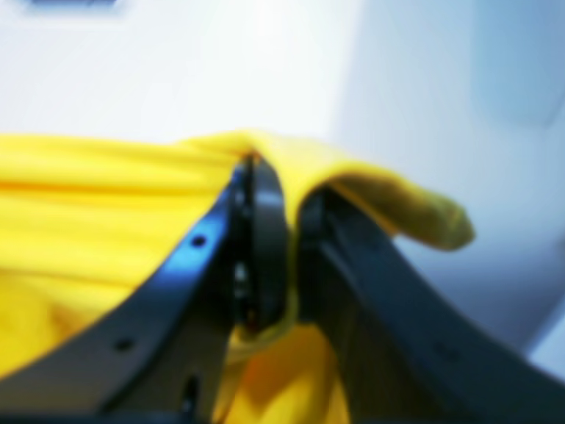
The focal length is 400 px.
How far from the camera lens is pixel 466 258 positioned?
285 mm

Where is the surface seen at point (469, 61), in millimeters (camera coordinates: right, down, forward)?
(171, -138, 365)

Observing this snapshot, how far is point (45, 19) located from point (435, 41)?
48.4 cm

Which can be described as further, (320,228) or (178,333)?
(320,228)

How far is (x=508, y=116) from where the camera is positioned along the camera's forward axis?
332 millimetres

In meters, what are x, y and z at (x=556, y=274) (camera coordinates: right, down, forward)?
(0.184, 0.042, 0.270)

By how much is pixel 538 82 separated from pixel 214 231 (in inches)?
14.32

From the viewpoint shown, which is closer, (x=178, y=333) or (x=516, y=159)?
(x=178, y=333)

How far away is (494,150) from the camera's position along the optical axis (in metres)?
0.32

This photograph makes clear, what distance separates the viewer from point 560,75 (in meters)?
0.34

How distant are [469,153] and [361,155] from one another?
85 millimetres

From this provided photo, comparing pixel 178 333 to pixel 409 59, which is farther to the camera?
pixel 409 59

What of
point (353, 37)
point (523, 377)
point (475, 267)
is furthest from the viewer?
point (353, 37)

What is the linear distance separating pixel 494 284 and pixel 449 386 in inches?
10.07

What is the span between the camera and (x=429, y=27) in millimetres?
392

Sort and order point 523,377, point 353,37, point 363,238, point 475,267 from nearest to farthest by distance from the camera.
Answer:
point 523,377, point 363,238, point 475,267, point 353,37

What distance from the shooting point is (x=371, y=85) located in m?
0.37

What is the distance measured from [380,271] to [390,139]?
0.29 meters

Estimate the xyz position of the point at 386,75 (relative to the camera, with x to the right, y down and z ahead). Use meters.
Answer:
(0.097, -0.128, 0.376)

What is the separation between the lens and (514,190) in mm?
301

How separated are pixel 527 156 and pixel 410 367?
0.32m

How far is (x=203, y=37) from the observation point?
448 mm

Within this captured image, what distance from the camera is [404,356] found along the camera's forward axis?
0.06m
